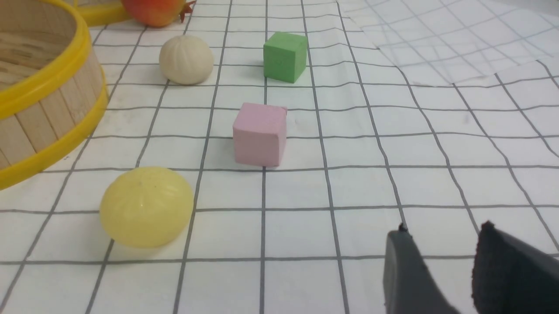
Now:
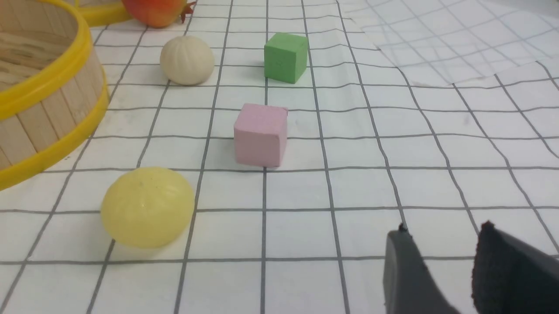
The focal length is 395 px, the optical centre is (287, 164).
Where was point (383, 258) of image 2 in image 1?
[383, 257]
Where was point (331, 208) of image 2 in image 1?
[330, 207]
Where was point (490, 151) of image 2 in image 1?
[490, 150]
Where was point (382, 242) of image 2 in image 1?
[382, 241]
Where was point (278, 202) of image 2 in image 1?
[277, 201]
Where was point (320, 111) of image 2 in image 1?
[320, 111]
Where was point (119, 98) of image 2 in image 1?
[118, 98]
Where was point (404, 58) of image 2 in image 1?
[403, 57]
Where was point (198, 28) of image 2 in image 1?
[198, 27]
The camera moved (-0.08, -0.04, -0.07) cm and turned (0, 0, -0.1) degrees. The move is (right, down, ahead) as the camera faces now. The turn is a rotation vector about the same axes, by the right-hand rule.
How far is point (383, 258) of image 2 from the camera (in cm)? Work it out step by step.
Same point in image 1: (383, 257)
Lens distortion: small
With the camera's turn undone = (383, 257) rotated by (0, 0, 0.1) degrees = (383, 257)
Disparity in y = 257 - 258 = -1 px, too small to triangulate
Estimated depth ≈ 25.1 cm
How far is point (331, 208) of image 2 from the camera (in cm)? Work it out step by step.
Same point in image 1: (330, 207)
Lens distortion: small
With the camera's turn undone = (330, 207) rotated by (0, 0, 0.1) degrees = (330, 207)
Disparity in x = 330 - 331 = -1 px, too small to triangulate
Estimated depth ≈ 27.9 cm
